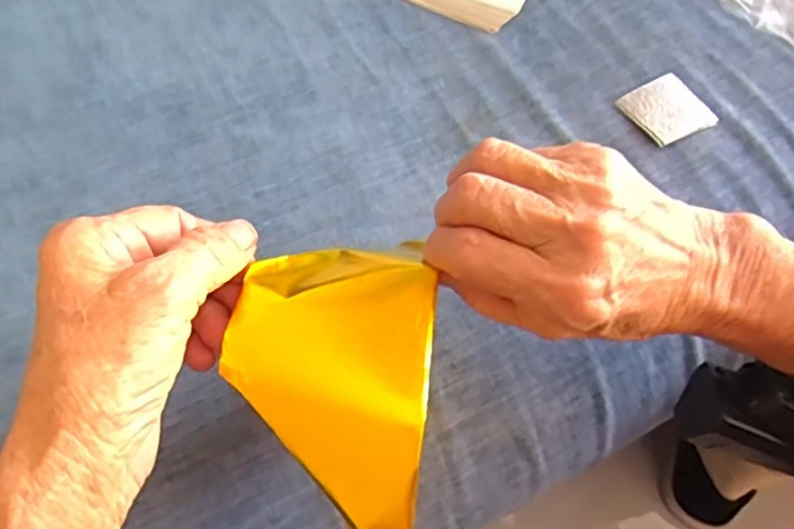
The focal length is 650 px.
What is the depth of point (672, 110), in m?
0.396
